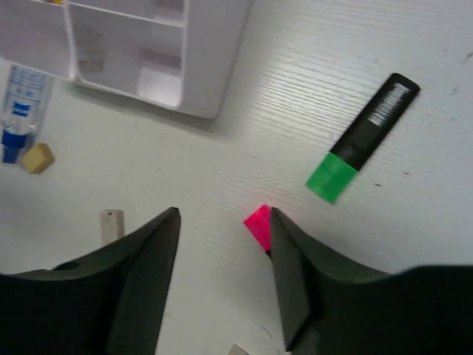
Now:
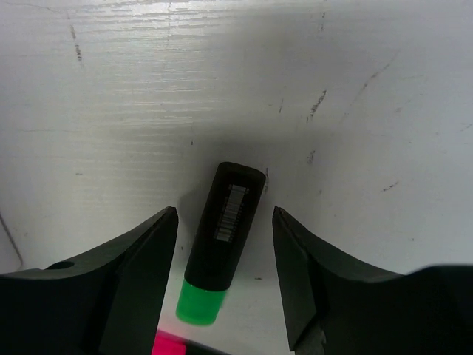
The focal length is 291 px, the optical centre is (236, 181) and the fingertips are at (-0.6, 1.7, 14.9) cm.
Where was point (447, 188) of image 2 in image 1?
out of view
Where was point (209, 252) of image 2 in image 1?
[360, 130]
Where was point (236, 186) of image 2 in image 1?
[400, 85]
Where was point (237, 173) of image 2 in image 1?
[403, 77]
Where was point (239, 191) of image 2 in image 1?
[401, 89]
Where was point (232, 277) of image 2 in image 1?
[364, 164]
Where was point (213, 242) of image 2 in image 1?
[366, 124]
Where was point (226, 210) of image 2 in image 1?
[386, 101]
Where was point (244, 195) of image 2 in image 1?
[403, 93]
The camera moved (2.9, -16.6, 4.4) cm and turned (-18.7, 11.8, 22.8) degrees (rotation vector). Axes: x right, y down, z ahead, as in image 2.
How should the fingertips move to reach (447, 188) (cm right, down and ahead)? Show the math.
In image 1: out of view, so can't triangulate
Depth ≈ 15.1 cm
Right of the camera ≈ 11.1 cm
Down from the camera ≈ 0.4 cm
From the fingertips = (right, down, depth) - fingertips = (11.1, 0.4, 15.1) - (-0.6, 1.7, 14.9) = (11.7, -1.3, 0.2) cm
If I closed now, would that point be between the fingertips? no
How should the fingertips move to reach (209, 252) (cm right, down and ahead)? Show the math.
In image 1: (360, 130)
Lens distortion: small
With the camera's turn undone = (360, 130) rotated by (18.7, -11.8, -22.8) degrees = (257, -8)
Shift in y = -8 - 252 = -260 px
Pixels from centre = -8 - 181 = -189 px
Depth = (focal length * move down - pixels from centre * move ahead) / shift = (291 * (-16.6) - (-189) * 4.4) / (-260) = (-4830.6 - (-831.6)) / (-260) = -3999 / (-260) = 15.4 cm
Right of the camera = (x - centre x) * depth / focal length = (209 - 236) * 15.4 / 291 = -1.4 cm
Down from the camera = (y - centre y) * depth / focal length = (252 - 181) * 15.4 / 291 = 3.8 cm
From the fingertips = (right, down, depth) - fingertips = (-1.4, 3.8, 15.4) - (-0.6, 1.7, 14.9) = (-0.8, 2.1, 0.5) cm
If I closed now, would that point be between the fingertips? maybe
